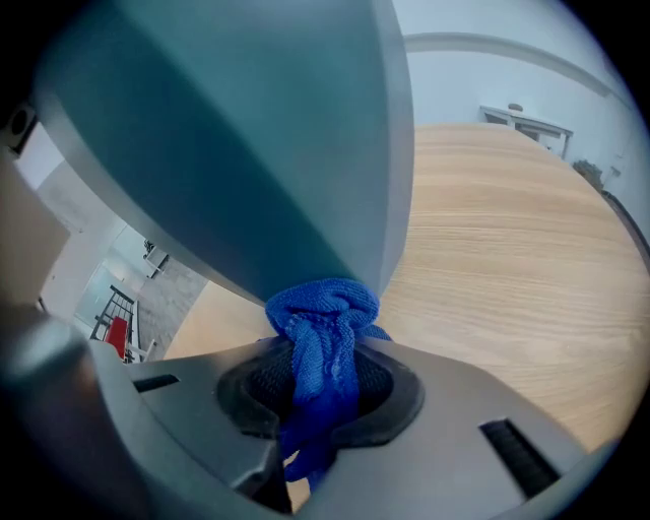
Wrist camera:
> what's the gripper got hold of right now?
It's holding a bunched-up piece of blue cloth.
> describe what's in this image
A wrist or gripper camera view of gripper jaws with a blue cloth between them, a large teal panel-like object in front, and a light wood surface in a white-walled room.
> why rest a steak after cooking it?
So it keeps more of its juices.
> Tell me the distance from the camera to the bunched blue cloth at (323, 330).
About 88 mm.
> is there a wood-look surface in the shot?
Yes, a light wood one.
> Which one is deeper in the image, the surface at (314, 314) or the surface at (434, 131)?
The surface at (434, 131).
